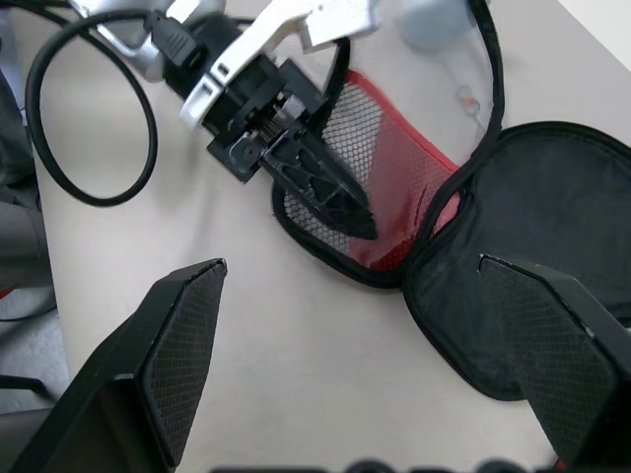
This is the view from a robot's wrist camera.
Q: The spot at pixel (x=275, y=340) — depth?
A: roughly 9.2 inches
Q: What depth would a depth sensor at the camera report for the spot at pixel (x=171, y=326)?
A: roughly 2.7 inches
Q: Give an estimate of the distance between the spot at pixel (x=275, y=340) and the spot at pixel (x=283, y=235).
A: roughly 2.7 inches
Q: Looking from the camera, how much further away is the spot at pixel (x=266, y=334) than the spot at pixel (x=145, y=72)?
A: roughly 2.0 inches
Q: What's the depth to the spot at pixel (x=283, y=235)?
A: roughly 10.3 inches
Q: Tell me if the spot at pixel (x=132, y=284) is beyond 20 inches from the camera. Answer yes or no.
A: no
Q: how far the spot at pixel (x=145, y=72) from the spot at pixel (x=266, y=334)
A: roughly 6.1 inches
